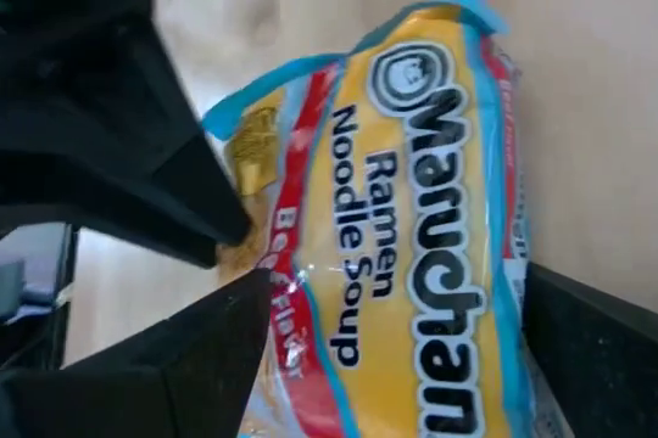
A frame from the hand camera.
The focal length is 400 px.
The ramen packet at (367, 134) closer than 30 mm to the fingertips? No
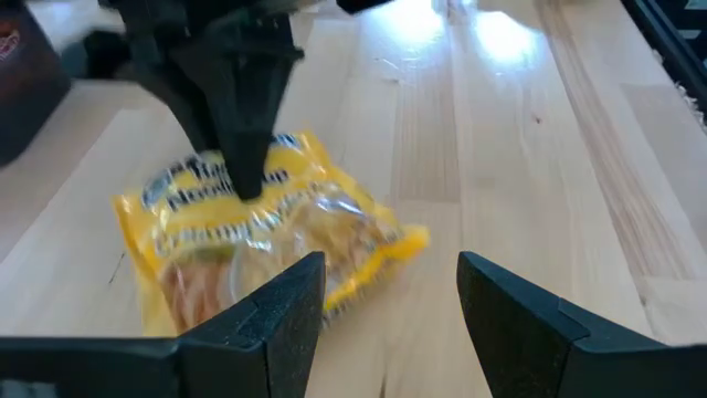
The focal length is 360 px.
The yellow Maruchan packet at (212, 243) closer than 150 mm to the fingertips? Yes
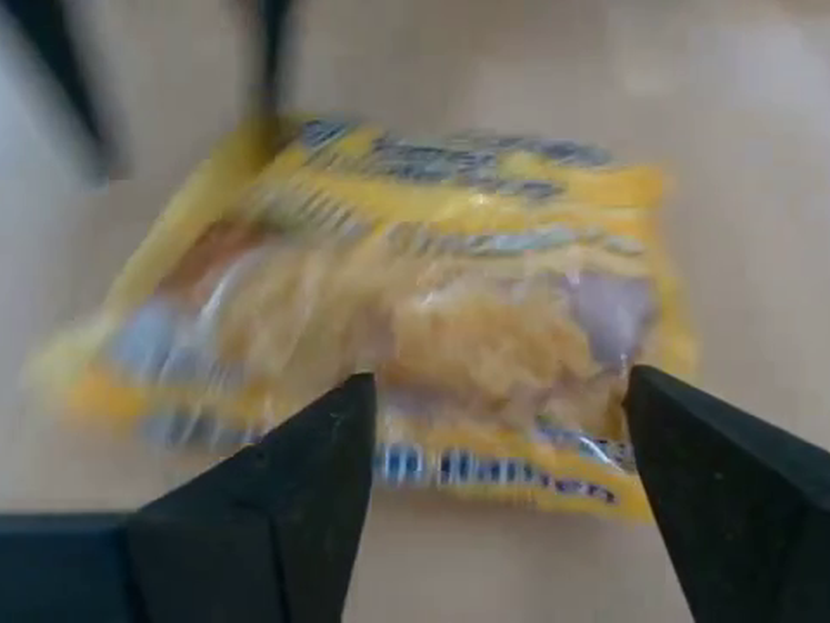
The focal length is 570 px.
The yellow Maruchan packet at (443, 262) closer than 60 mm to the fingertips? Yes
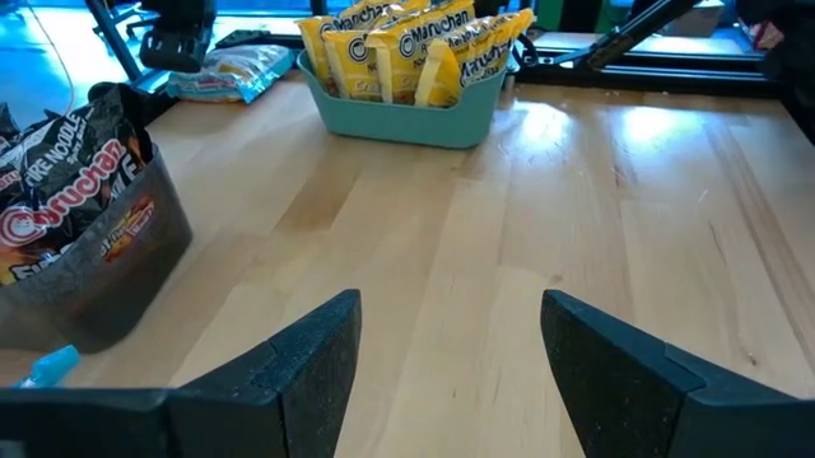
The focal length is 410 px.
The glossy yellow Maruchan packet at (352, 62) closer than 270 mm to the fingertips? No
